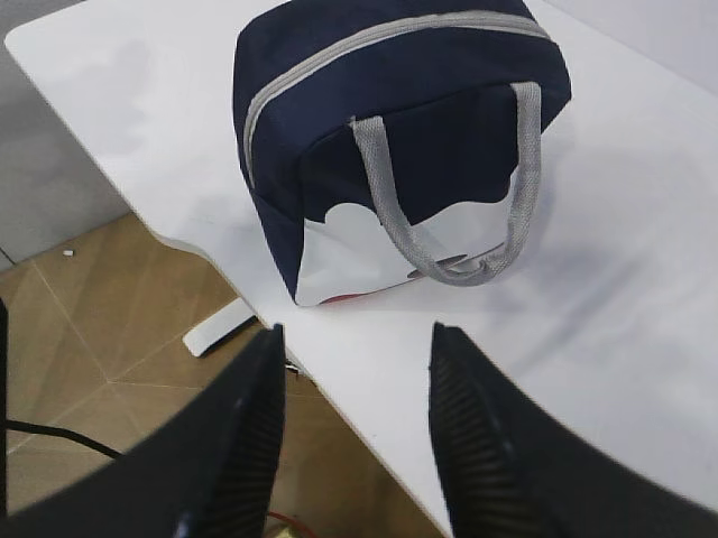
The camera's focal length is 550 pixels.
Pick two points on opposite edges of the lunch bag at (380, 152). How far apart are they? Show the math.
Real size ≈ 20.7 cm
Opposite edges: (239, 152), (540, 152)
Apparent size = 540 − 239 = 301 px
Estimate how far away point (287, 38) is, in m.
0.362
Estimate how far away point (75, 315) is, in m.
1.495
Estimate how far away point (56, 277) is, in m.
1.567
